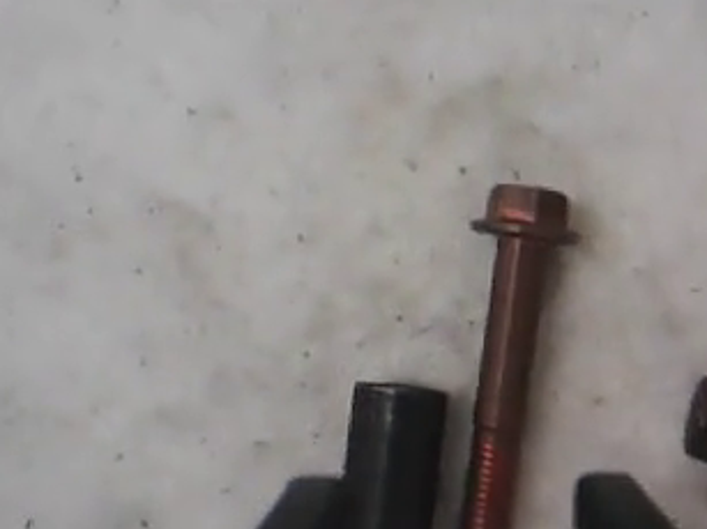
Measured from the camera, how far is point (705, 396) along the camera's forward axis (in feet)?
0.64

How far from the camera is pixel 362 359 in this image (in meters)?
0.22

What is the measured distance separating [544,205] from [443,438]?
0.05m

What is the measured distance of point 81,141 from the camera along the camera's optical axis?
24.4cm

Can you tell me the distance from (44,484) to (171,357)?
0.119ft

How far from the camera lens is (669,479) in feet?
0.67

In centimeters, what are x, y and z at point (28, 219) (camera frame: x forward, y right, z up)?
(24.5, -6.8, 1.0)

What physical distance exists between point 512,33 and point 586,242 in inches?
1.77

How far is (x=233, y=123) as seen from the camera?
0.773 ft

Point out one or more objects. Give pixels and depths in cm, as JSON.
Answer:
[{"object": "sleeve", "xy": [394, 481], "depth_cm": 20.4}, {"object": "parallel bolt", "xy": [505, 366], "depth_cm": 20.6}]

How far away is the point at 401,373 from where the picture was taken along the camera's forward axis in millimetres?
221

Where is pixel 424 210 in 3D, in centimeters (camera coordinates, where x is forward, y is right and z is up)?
(22.3, 1.4, 1.1)

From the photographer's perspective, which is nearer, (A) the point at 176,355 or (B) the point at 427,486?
(B) the point at 427,486

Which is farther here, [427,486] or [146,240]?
[146,240]

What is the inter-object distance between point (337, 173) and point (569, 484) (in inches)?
3.01

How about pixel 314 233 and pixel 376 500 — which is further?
pixel 314 233

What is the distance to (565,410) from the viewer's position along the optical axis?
21.2 cm

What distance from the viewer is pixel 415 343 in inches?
8.69
